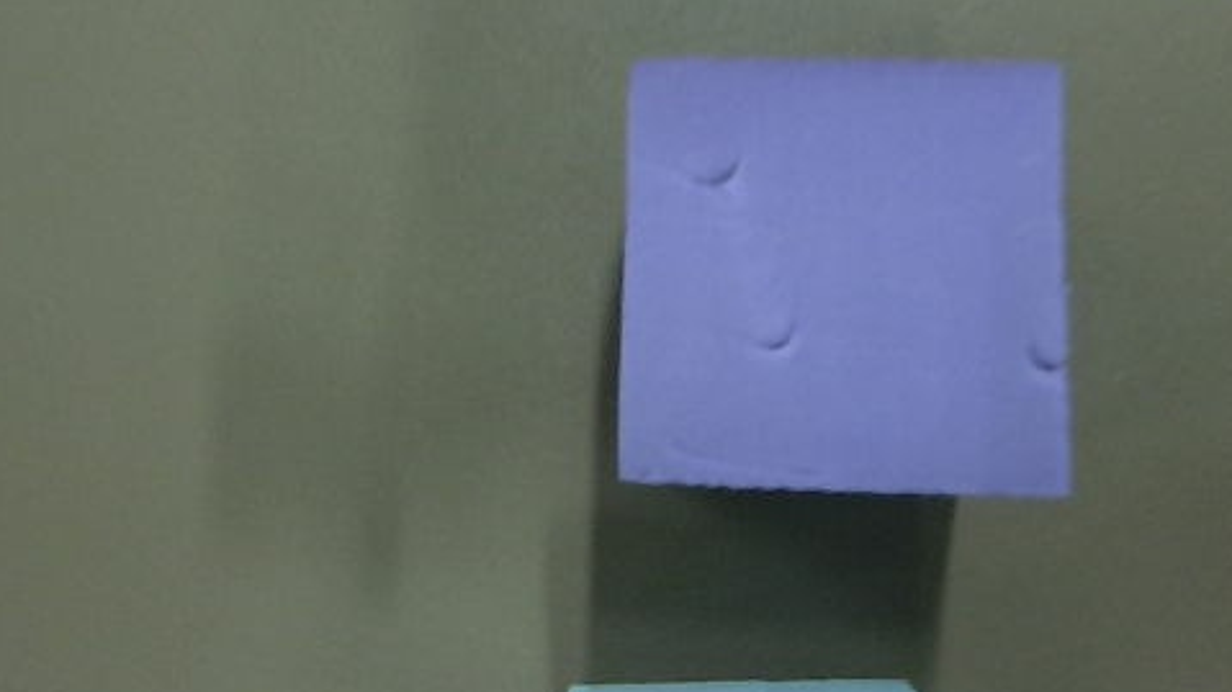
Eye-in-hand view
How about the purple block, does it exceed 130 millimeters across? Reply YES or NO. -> NO
